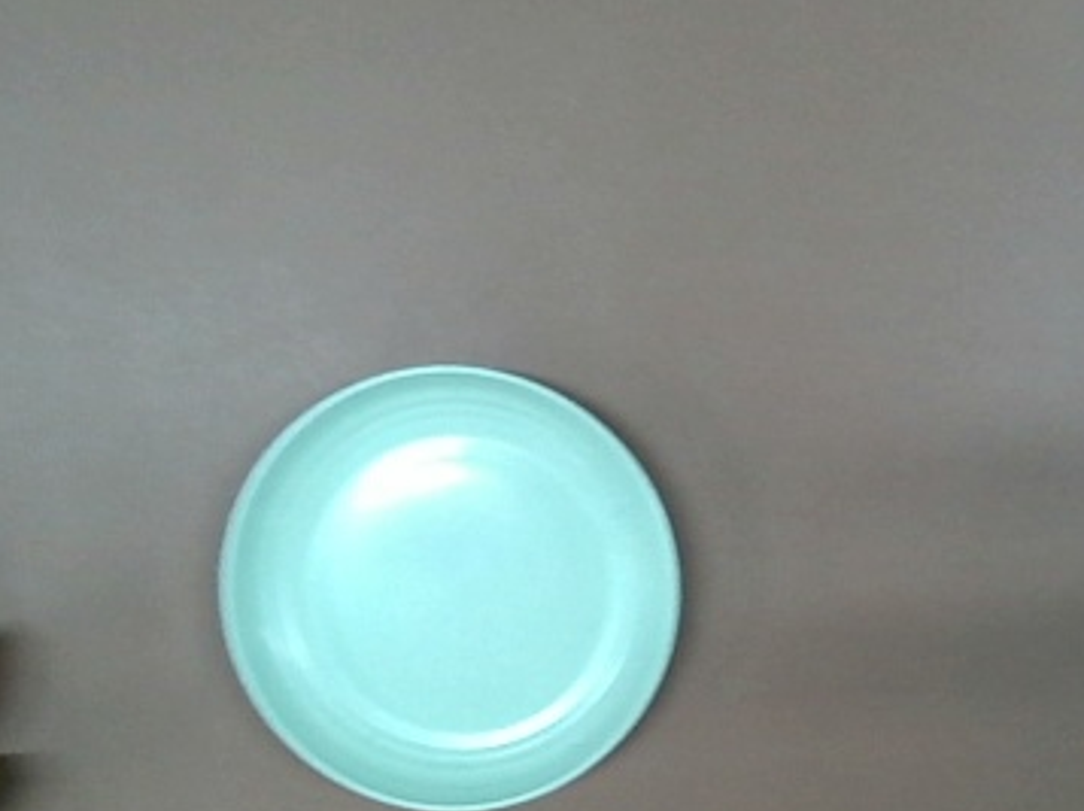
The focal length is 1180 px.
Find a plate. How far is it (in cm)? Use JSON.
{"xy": [447, 548], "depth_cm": 53.6}
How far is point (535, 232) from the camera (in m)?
0.527
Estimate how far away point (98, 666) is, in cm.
54.0
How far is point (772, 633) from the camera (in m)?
0.549
